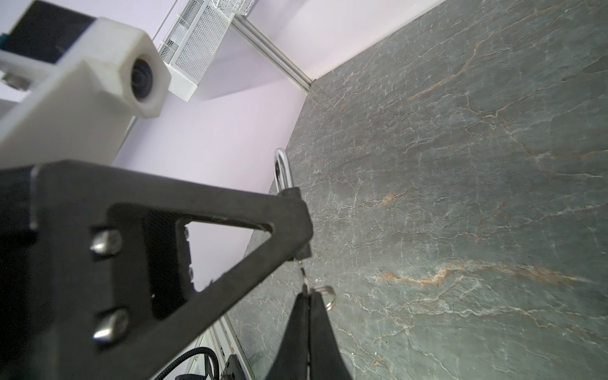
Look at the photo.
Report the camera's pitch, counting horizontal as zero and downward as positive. 31°.
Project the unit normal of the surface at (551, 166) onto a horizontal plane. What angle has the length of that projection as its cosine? 90°.
